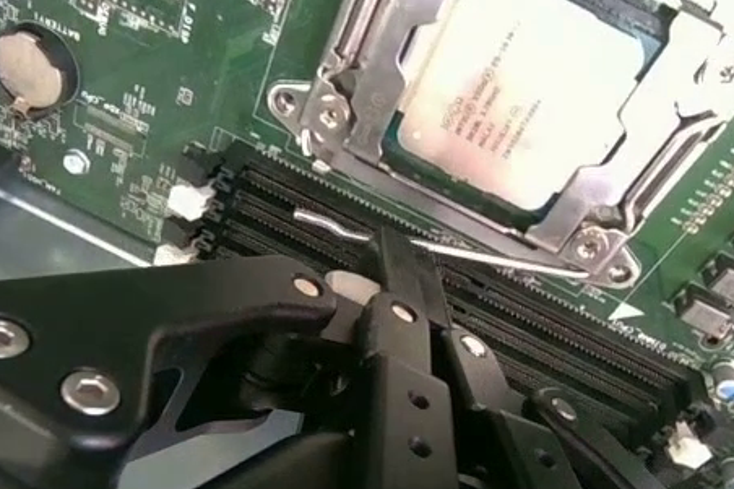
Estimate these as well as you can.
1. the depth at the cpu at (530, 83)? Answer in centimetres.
Depth: 13.6 centimetres.
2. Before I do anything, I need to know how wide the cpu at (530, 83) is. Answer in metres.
The cpu at (530, 83): about 0.044 metres.
